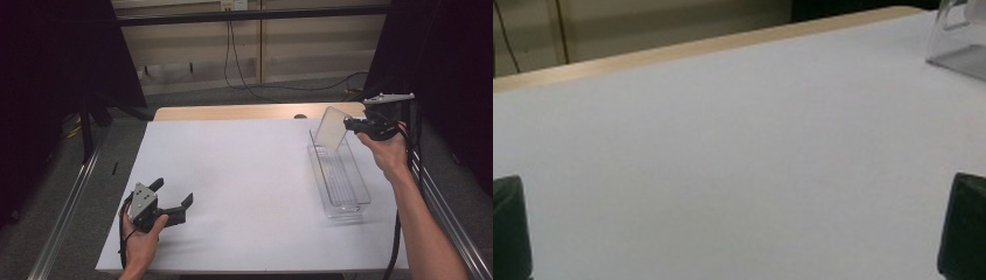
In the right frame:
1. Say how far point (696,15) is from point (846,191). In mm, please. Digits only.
1538
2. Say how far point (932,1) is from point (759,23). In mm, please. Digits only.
821
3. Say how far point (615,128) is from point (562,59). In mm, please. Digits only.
1263
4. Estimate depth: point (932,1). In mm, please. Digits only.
1209
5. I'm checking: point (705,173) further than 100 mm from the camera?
yes
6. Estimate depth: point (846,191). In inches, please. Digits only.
10.7
